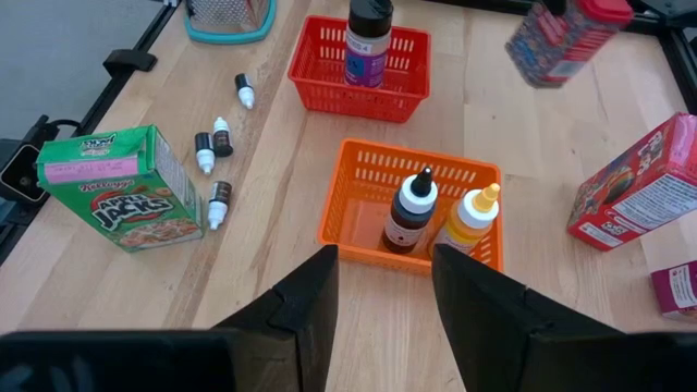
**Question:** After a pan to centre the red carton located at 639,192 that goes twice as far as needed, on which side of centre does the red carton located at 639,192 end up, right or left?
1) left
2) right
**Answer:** 1)

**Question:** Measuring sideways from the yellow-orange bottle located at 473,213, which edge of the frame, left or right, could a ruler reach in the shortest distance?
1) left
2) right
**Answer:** 2)

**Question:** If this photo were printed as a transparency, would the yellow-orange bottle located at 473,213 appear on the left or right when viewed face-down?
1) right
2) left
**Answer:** 2)

